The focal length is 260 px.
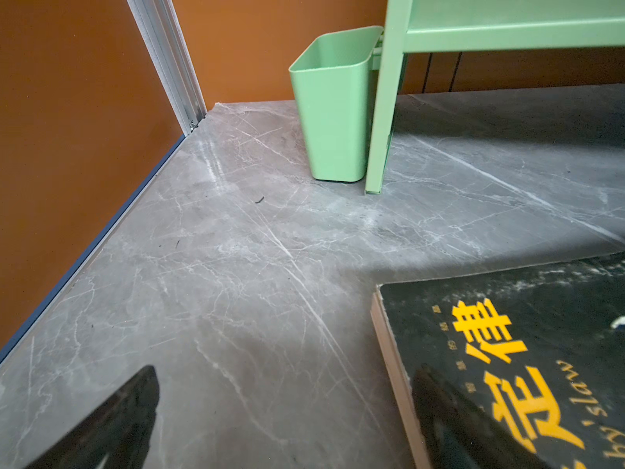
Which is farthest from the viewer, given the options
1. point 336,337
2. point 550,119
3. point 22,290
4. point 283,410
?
point 550,119

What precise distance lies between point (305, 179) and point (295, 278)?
116mm

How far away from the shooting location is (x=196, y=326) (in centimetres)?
18.3

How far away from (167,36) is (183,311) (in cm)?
37.7

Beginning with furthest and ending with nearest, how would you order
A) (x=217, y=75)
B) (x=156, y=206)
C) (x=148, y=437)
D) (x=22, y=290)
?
(x=217, y=75), (x=156, y=206), (x=22, y=290), (x=148, y=437)

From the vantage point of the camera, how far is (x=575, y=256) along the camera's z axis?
0.672 feet

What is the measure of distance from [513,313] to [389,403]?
77 mm

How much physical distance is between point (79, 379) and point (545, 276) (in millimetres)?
292

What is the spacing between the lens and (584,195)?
0.241 m

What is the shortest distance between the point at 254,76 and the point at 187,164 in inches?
7.36

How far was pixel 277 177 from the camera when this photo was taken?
28.6 centimetres

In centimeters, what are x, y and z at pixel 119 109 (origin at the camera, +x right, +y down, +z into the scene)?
(-23.3, -14.1, 29.2)

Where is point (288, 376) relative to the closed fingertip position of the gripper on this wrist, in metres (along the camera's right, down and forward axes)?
(-0.005, 0.031, 0.066)

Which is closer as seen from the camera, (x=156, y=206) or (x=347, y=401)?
(x=347, y=401)

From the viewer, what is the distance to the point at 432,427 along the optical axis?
0.092m

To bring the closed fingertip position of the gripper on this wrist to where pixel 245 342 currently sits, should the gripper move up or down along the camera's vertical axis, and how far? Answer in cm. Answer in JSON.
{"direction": "down", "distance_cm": 1.9}

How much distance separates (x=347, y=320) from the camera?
18.1 centimetres

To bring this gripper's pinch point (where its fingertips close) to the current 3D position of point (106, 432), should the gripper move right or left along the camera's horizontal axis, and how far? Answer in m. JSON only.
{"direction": "left", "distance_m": 0.040}

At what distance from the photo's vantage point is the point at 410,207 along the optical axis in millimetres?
244

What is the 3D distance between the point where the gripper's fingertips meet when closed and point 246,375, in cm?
8.1

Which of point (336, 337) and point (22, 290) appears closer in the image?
point (336, 337)

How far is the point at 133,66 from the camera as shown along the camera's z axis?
0.311 m

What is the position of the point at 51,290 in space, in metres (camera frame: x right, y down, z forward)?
(-0.237, 0.048, 0.216)

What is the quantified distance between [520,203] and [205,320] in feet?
0.889

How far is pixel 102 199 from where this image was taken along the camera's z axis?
269mm

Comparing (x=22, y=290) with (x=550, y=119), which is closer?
(x=22, y=290)

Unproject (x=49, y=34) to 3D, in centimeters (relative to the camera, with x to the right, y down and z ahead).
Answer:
(-25.3, -18.0, 22.5)
